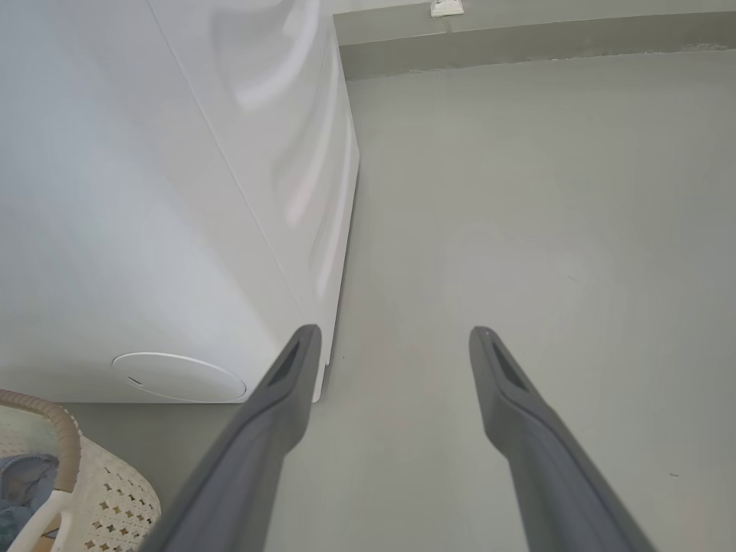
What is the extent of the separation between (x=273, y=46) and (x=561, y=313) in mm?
362

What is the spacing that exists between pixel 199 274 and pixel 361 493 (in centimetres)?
23.3

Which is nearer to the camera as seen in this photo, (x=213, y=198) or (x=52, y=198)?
(x=52, y=198)

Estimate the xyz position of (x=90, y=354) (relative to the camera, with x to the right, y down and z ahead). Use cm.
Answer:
(-22.0, 6.2, 29.9)

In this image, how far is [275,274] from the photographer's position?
10.96 inches

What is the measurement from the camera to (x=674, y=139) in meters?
0.52

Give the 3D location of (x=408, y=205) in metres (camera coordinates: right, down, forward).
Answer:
(0.058, -0.100, 0.538)

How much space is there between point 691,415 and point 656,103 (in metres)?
0.53

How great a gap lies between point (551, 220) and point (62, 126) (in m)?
0.48

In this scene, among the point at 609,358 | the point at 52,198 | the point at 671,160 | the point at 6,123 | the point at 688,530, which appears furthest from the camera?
the point at 671,160

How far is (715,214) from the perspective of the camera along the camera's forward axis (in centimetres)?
42.3

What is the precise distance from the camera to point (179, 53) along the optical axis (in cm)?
17.5

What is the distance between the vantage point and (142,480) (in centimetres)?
31.6

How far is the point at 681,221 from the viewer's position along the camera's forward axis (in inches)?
16.76

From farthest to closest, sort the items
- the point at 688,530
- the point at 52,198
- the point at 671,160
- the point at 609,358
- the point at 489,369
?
1. the point at 671,160
2. the point at 609,358
3. the point at 688,530
4. the point at 52,198
5. the point at 489,369

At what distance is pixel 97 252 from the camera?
0.644 ft

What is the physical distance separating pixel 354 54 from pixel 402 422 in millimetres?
719

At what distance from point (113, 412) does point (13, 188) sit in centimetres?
33.2

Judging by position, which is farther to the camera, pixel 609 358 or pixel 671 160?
pixel 671 160

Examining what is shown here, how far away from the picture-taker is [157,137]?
0.16 meters

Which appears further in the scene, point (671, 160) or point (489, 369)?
point (671, 160)

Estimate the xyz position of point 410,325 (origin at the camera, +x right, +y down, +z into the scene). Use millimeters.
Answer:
(47, 55, 413)

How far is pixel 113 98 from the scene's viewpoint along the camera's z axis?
0.456 feet
